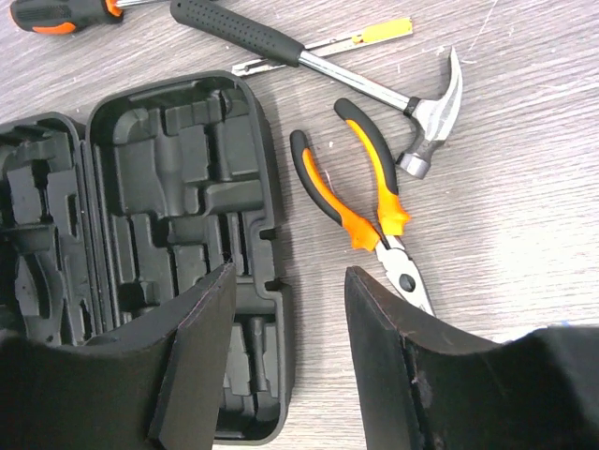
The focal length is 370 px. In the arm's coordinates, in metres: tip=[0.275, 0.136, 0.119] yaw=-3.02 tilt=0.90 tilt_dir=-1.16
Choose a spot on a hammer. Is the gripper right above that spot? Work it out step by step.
Hammer: at (309, 61)
Spot straight below the gripper: (345, 251)
Error right in the picture ≈ -0.019 m
Error up in the picture ≈ 0.123 m
Picture right, in the arm's axes = (cos(yaw), sin(yaw)) = (cos(-3.02), sin(-3.02)) = (-0.993, -0.121)
Picture up, in the arm's axes = (-sin(yaw), cos(yaw)) = (0.121, -0.993)
Move = error right * picture right + error up * picture up = -0.019 * (-0.993, -0.121) + 0.123 * (0.121, -0.993) = (0.034, -0.120) m
New position = tip + move = (0.275, 0.136) + (0.034, -0.120) = (0.309, 0.016) m
Length of the move = sqrt(0.034^2 + (-0.120)^2) = 0.125 m
Lined up (within 0.02 m)? 0.125 >= 0.02, so no
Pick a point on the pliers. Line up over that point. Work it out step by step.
Pliers: at (388, 202)
Spot straight below the gripper: (345, 251)
Error right in the picture ≈ 0.030 m
Error up in the picture ≈ 0.033 m
Picture right, in the arm's axes = (cos(yaw), sin(yaw)) = (cos(-3.02), sin(-3.02)) = (-0.993, -0.121)
Picture up, in the arm's axes = (-sin(yaw), cos(yaw)) = (0.121, -0.993)
Move = error right * picture right + error up * picture up = 0.030 * (-0.993, -0.121) + 0.033 * (0.121, -0.993) = (-0.026, -0.036) m
New position = tip + move = (0.275, 0.136) + (-0.026, -0.036) = (0.249, 0.100) m
Length of the move = sqrt((-0.026)^2 + (-0.036)^2) = 0.044 m
Lined up before moving (within 0.02 m)? 0.044 >= 0.02, so no
